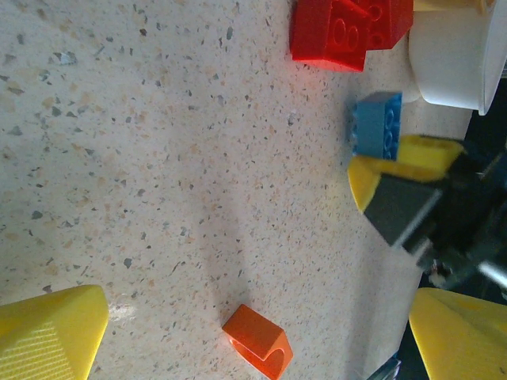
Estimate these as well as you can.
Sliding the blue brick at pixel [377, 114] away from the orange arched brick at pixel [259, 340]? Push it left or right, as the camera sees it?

right

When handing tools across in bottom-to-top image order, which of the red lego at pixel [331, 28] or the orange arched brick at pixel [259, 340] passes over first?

the orange arched brick

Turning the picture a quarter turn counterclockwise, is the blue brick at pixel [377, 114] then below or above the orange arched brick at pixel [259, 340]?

above

